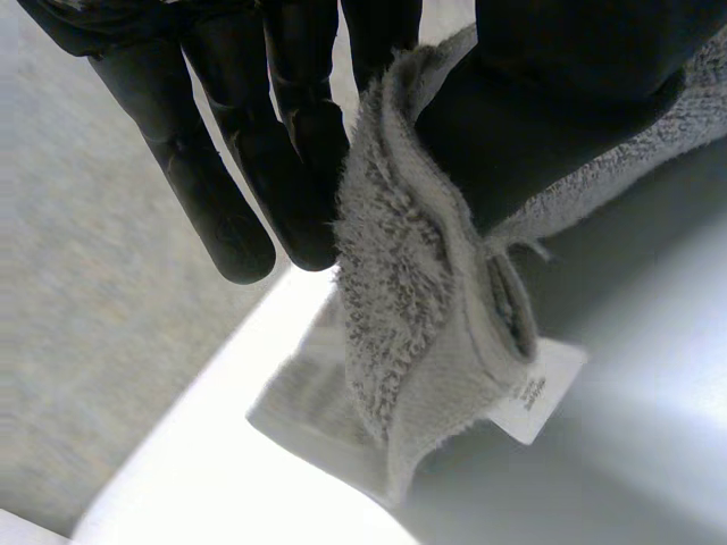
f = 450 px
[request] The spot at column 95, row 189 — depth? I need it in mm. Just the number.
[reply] 570
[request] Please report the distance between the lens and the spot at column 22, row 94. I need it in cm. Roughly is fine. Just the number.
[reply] 53
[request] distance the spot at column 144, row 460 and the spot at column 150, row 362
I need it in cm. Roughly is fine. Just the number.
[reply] 13
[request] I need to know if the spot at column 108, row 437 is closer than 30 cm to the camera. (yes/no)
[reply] No
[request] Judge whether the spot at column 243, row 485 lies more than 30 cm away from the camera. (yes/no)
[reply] Yes
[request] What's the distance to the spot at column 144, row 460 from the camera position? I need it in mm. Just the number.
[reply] 571
